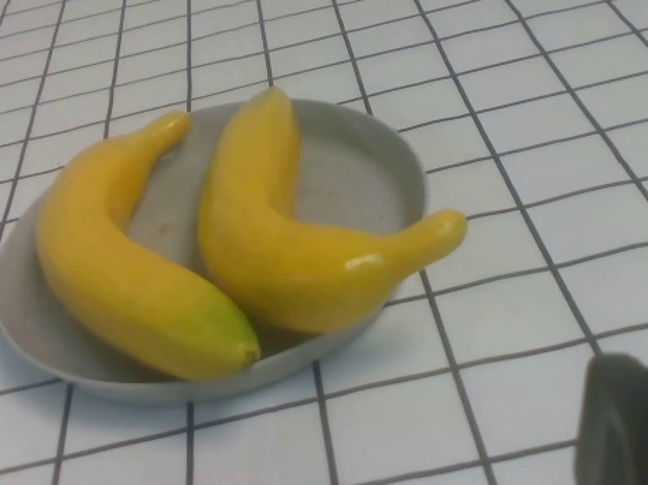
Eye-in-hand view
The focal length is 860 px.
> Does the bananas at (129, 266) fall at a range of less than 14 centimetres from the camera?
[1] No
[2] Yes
1
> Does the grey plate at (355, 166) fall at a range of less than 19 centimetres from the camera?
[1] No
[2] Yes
1
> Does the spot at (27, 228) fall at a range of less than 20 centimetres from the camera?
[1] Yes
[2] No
2
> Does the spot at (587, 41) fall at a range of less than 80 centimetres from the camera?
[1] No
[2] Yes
2
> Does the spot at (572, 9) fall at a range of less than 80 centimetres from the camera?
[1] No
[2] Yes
2
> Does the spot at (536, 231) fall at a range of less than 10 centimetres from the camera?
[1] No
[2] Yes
1
